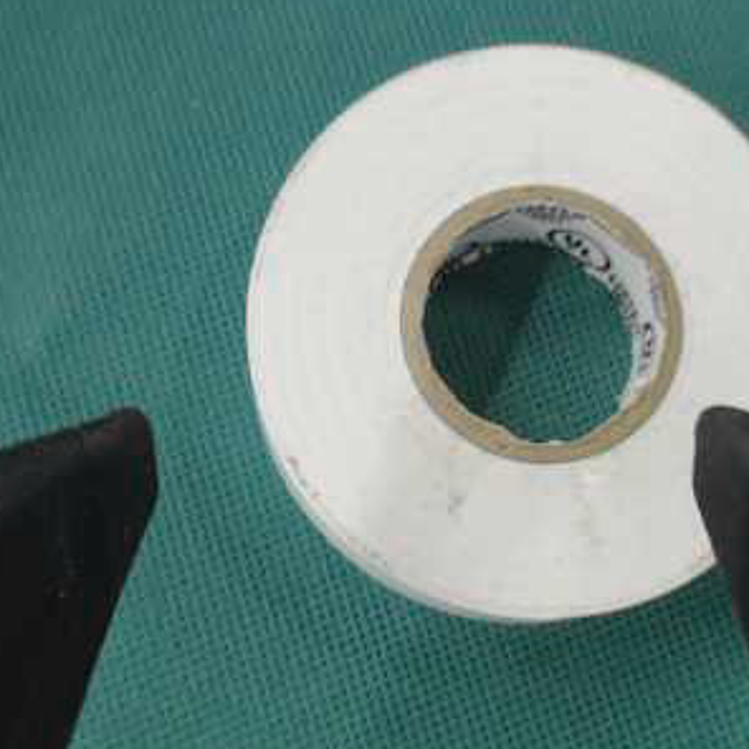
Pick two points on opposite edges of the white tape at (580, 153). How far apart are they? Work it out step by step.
True size ≈ 7.6 cm
Edges: (358, 566), (698, 96)
Size in the image = √((698 − 358)² + (566 − 96)²) = 580 px
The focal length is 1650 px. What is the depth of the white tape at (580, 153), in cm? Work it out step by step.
Distance from the camera = focal length × true size / size in the image = 1650 × 7.6 / 580 = 21.6 cm
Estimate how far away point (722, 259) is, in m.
0.214
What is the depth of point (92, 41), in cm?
23.0
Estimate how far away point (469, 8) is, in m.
0.237
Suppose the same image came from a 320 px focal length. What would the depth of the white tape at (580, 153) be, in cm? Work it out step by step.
Distance from the camera = focal length × true size / size in the image = 320 × 7.6 / 580 = 4.2 cm
